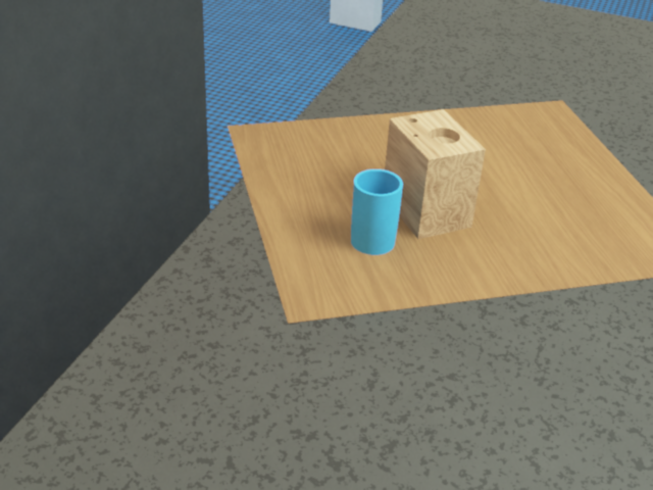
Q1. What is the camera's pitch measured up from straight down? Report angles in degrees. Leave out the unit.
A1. 53

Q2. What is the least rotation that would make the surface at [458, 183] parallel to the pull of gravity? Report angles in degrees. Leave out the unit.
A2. 0

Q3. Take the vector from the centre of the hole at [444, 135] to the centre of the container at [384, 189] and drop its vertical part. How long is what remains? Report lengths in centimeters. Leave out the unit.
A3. 7

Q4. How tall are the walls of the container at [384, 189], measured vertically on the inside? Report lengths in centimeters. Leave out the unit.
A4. 5

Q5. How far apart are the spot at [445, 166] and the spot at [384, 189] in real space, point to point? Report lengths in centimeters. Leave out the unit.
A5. 5

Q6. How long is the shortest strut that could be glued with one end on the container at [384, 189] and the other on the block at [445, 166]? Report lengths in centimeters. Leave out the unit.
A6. 2

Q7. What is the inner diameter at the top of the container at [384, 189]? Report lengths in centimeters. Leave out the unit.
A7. 3

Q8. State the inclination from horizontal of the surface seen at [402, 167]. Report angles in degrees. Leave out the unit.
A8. 90

